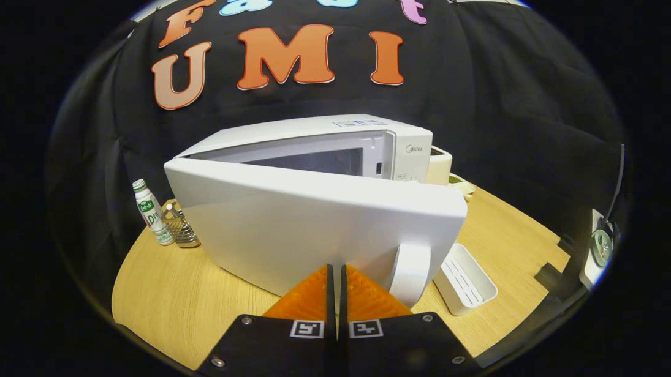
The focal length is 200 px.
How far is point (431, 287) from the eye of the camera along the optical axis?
26.3cm

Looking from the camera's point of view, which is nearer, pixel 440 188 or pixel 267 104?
pixel 440 188

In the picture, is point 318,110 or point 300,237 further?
point 318,110

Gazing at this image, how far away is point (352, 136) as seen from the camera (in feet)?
0.934

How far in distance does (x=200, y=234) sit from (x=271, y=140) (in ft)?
0.617

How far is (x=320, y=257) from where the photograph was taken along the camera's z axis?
0.505 ft

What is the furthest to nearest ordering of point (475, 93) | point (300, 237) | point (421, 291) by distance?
point (475, 93) > point (300, 237) > point (421, 291)

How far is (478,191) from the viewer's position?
1.884ft

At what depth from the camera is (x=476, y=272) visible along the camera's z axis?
241mm

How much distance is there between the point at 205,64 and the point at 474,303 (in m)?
1.029

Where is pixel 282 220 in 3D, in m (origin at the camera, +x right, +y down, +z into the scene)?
(-0.039, 0.027, 0.144)

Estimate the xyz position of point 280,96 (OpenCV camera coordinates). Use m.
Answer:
(-0.189, -0.366, 0.609)

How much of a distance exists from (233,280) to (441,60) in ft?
3.763

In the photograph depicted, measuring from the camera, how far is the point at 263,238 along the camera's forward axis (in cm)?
16.8

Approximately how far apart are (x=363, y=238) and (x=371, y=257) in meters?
0.023

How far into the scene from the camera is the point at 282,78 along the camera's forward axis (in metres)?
0.576

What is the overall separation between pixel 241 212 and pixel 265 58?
26.18 inches

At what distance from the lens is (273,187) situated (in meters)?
0.131

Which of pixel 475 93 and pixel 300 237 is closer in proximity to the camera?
pixel 300 237

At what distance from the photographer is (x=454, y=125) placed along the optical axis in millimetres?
792

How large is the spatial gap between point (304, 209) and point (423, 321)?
0.103 m

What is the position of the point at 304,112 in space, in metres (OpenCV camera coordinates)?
(-0.111, -0.308, 0.661)

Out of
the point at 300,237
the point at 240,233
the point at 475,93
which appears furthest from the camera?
the point at 475,93
